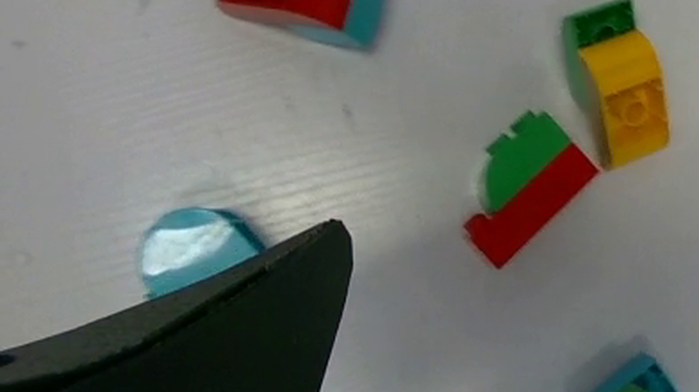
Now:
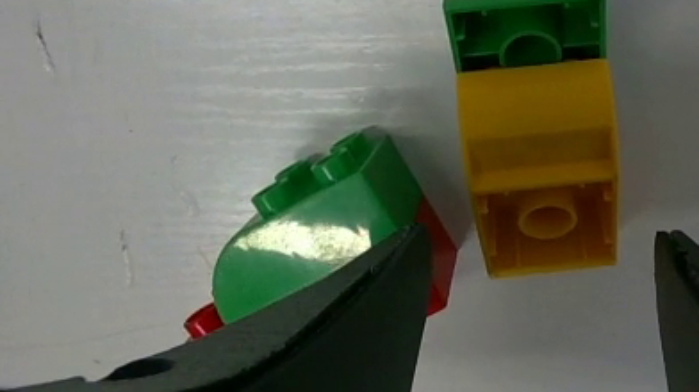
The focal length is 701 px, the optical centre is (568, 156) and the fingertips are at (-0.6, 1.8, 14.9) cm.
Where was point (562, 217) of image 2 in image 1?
[641, 110]
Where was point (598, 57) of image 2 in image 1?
[633, 30]
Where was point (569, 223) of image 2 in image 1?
[645, 113]
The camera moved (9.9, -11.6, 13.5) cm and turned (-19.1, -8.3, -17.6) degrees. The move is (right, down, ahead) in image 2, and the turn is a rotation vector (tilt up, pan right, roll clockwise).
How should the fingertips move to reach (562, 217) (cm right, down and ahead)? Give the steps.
Match in image 1: (641, 110)
Lens distortion: small
Without the rotation = (641, 110) rotated by (19.1, 8.3, 17.6) degrees = (805, -96)
Shift in y = -96 - 217 = -313 px
Pixels from centre = -96 - 156 = -252 px
Depth = (focal length * move down - pixels from centre * move ahead) / shift = (701 * (-11.6) - (-252) * 13.5) / (-313) = (-8131.6 - (-3402)) / (-313) = -4729.6 / (-313) = 15.1 cm
Right of the camera = (x - centre x) * depth / focal length = (562 - 568) * 15.1 / 701 = -0.1 cm
Down from the camera = (y - centre y) * depth / focal length = (217 - 156) * 15.1 / 701 = 1.3 cm
From the fingertips = (right, down, depth) - fingertips = (-0.1, 1.3, 15.1) - (-0.6, 1.8, 14.9) = (0.5, -0.5, 0.2) cm
Between the fingers? yes
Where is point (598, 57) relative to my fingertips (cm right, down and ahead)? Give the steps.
Match in image 1: (633, 30)
Lens distortion: small
Without the rotation = (633, 30) rotated by (19.1, 8.3, 17.6) degrees = (832, -193)
Shift in y = -193 - 57 = -250 px
Pixels from centre = -193 - 156 = -349 px
Depth = (focal length * move down - pixels from centre * move ahead) / shift = (701 * (-11.6) - (-349) * 13.5) / (-250) = (-8131.6 - (-4711.5)) / (-250) = -3420.1 / (-250) = 13.7 cm
Right of the camera = (x - centre x) * depth / focal length = (598 - 568) * 13.7 / 701 = 0.6 cm
Down from the camera = (y - centre y) * depth / focal length = (57 - 156) * 13.7 / 701 = -1.9 cm
From the fingertips = (right, down, depth) - fingertips = (0.6, -1.9, 13.7) - (-0.6, 1.8, 14.9) = (1.2, -3.7, -1.2) cm
Between the fingers? no
